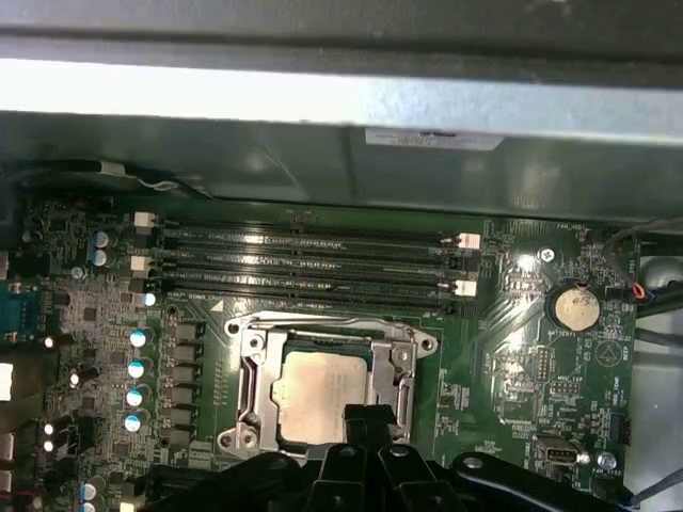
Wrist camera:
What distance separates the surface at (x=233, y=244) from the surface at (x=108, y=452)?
approx 12.6 centimeters
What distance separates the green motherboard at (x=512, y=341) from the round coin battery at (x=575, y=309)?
approx 3.2 centimeters
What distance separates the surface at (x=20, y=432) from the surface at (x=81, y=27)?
approx 22.4 centimeters
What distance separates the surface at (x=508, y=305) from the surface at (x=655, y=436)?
approx 10.4 centimeters
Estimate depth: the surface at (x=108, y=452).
The depth is 21.5 centimeters.
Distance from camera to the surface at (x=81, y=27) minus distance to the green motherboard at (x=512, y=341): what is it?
Roughly -14.6 centimeters.
